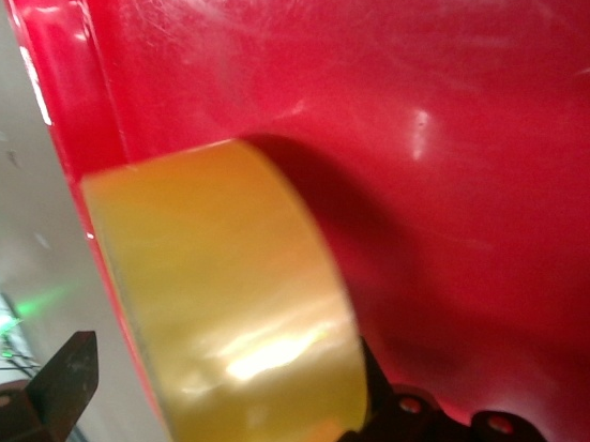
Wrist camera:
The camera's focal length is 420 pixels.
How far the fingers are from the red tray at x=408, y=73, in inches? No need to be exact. Close to 5in.
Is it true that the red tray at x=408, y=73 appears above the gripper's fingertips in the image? Yes.
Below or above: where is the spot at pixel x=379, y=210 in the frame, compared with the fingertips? In the frame, the spot at pixel x=379, y=210 is above the fingertips.
